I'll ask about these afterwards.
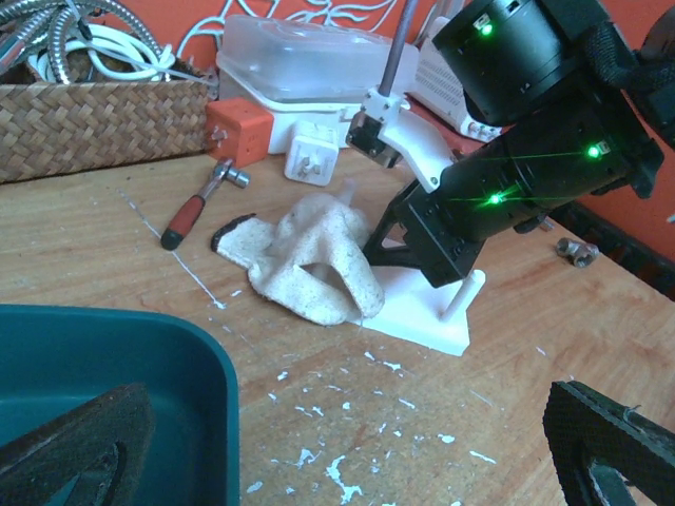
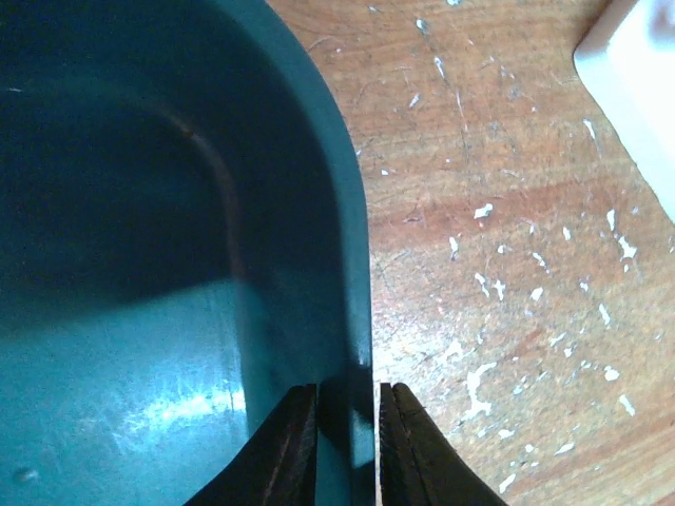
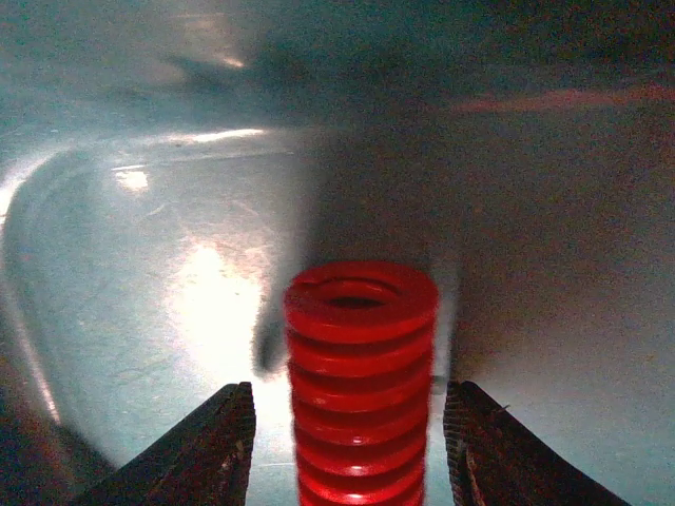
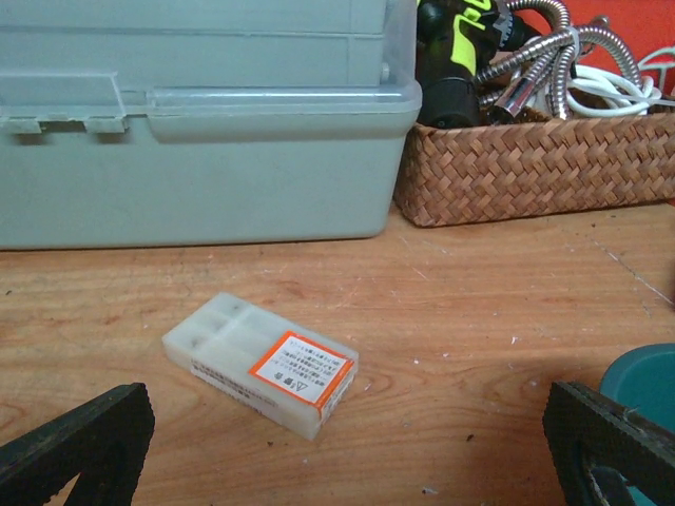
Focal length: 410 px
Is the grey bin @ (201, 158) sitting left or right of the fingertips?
left

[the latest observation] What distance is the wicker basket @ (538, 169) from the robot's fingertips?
0.297 meters

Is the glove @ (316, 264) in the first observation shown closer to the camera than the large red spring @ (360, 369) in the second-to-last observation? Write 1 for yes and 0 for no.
0

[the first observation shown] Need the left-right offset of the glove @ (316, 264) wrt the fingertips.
0.025 meters to the left

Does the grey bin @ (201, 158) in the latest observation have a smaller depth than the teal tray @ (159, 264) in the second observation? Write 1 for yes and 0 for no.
0

